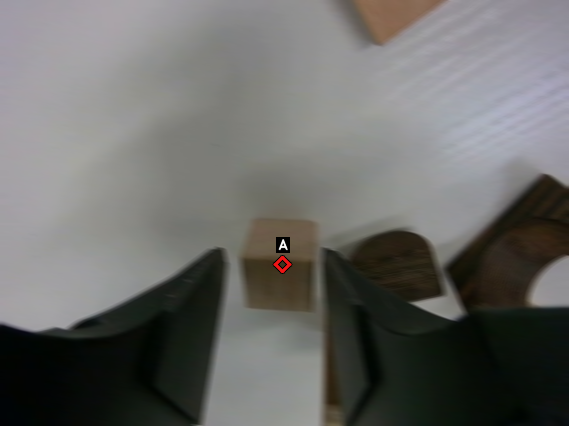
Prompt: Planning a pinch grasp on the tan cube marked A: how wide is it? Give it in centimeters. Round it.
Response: 3 centimetres

